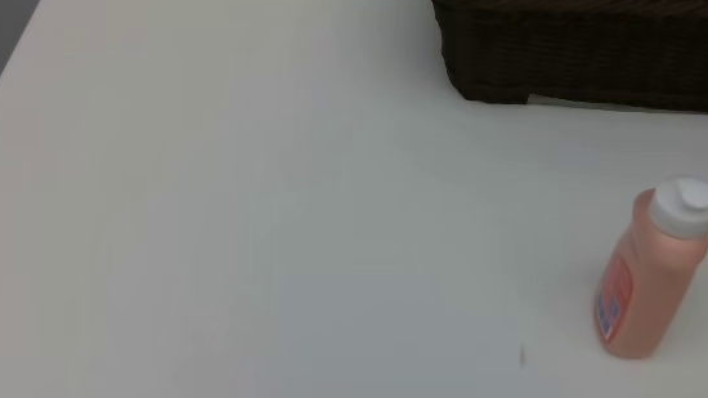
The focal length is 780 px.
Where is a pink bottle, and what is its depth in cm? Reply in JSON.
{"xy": [658, 254], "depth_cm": 34.2}
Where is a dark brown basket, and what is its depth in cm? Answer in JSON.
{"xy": [670, 27], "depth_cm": 45.7}
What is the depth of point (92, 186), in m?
0.478
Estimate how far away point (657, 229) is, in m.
0.340
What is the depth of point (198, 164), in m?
0.493
